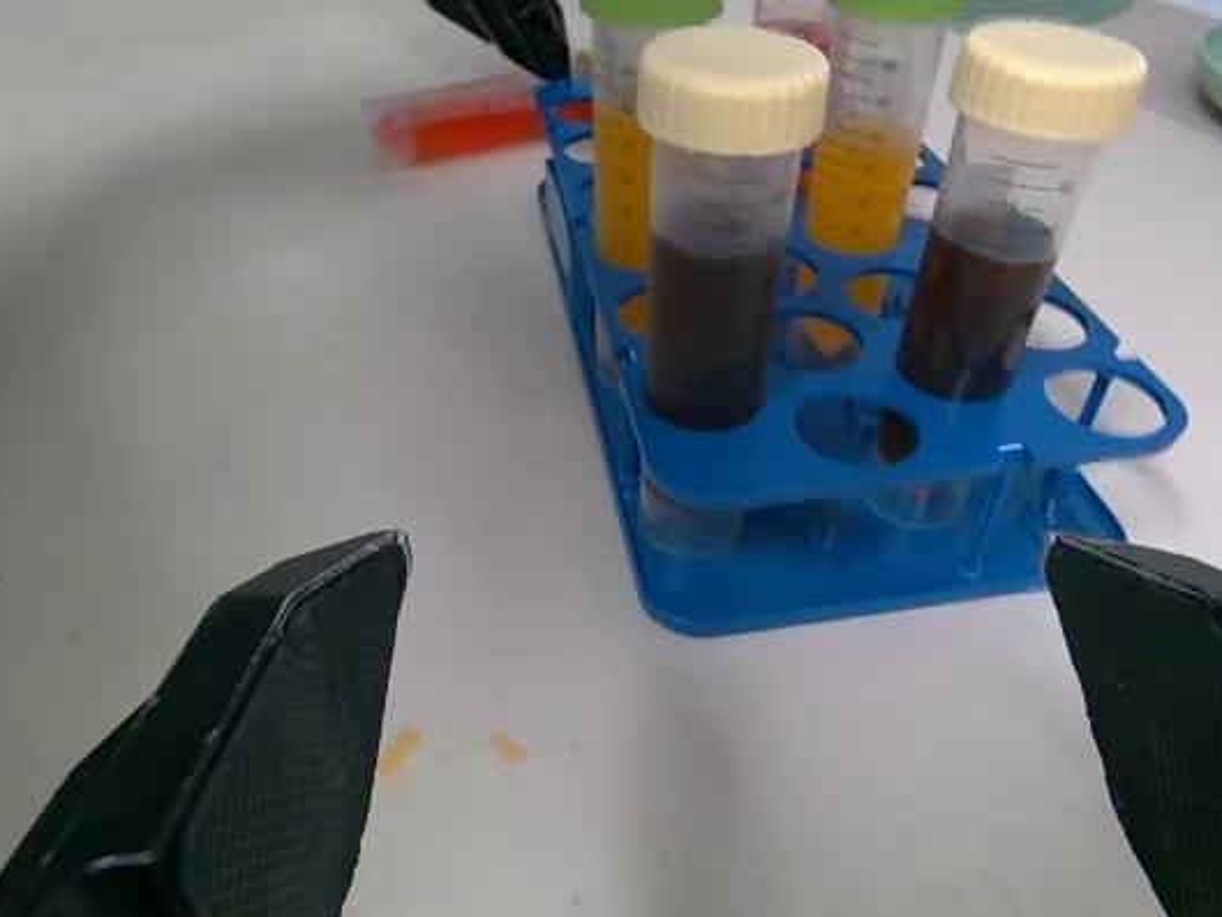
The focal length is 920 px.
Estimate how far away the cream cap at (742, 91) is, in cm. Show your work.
True span ≈ 3.2 cm
Endpoints: (641, 81), (825, 100)
Apparent span = √((825 - 641)² + (100 - 81)²) = 185 px
Depth = focal length × true span / apparent span = 920 × 3.2 / 185 = 15.9 cm
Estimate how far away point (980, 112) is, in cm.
17.0
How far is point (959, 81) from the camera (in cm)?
17.3
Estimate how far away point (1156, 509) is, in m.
0.25
